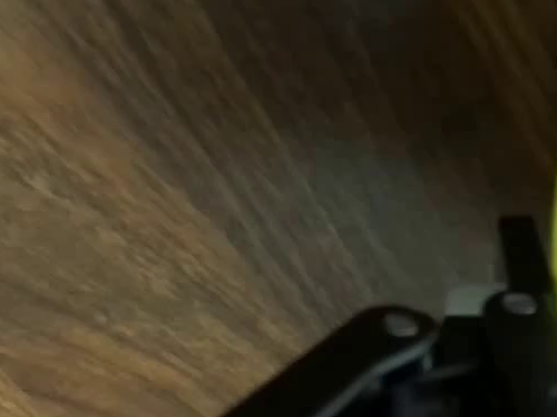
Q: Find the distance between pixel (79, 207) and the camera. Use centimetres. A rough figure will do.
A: 20 centimetres
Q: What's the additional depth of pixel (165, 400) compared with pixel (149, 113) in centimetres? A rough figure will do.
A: 3 centimetres
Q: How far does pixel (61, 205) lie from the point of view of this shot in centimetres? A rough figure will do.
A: 20 centimetres
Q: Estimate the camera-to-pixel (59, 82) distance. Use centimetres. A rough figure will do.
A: 19 centimetres
